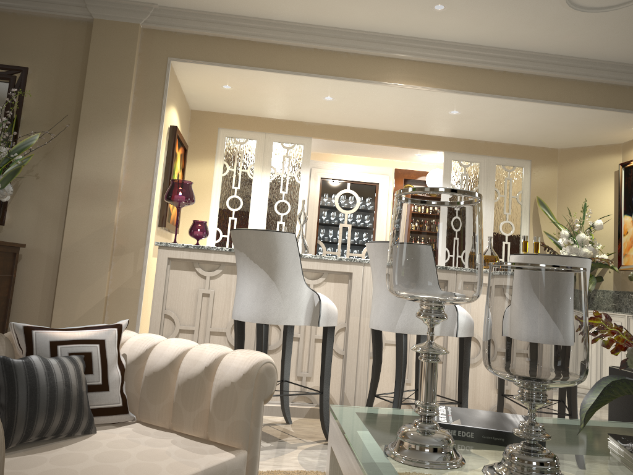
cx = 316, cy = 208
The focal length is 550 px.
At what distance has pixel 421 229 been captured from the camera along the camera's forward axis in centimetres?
137

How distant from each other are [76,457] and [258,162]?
366cm

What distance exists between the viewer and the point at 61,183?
3.38 m

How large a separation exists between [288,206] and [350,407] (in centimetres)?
392

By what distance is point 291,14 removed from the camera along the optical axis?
137 inches

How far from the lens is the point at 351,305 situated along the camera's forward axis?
9.93ft

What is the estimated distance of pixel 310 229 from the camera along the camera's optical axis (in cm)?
610

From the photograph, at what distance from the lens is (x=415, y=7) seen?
3250 millimetres

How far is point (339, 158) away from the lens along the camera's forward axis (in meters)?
6.27

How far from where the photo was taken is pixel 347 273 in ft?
10.1

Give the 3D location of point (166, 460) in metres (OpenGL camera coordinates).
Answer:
(-0.31, -0.52, -1.12)

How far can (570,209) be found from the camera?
188 inches

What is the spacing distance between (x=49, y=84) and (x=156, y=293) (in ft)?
5.15

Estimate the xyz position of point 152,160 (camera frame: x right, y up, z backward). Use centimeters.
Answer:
(-104, 30, -345)

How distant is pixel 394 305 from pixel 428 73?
6.13ft

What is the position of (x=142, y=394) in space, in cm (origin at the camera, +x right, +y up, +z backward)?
(-44, -47, -139)

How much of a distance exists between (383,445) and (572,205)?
4418mm

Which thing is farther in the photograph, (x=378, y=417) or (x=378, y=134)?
(x=378, y=417)

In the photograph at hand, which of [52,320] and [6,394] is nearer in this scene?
[6,394]

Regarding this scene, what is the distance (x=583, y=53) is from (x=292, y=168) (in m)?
2.34

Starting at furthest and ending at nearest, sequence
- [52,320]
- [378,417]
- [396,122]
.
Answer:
[378,417], [396,122], [52,320]

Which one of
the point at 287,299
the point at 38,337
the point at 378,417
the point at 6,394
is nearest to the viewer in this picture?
the point at 6,394

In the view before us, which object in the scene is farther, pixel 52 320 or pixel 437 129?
pixel 437 129
